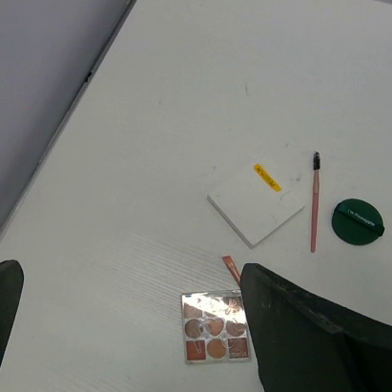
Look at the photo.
Measured from the camera, the palette at 215,326 is 37.6 cm away.
The green disc at 357,222 is at a depth of 39.1 cm.
The breadth of the green disc at 357,222 is about 5.1 cm.
The distance between the lens and the white card at 256,204 is 40.6 cm.
